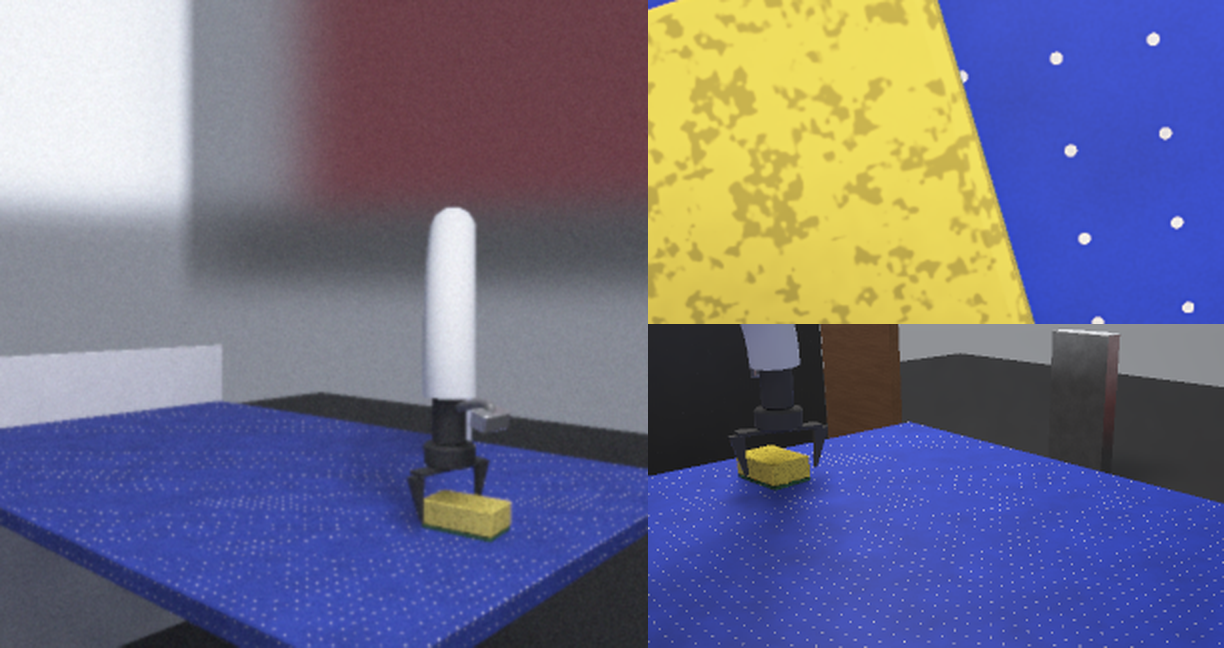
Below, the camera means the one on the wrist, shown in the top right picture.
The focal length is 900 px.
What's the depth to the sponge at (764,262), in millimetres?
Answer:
113 mm
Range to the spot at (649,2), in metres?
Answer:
0.146 m
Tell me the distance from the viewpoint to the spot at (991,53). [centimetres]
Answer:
14.7 cm
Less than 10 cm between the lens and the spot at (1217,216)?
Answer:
no
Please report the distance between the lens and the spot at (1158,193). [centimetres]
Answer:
15.2 cm
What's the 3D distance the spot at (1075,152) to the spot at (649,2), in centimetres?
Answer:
7.4 cm
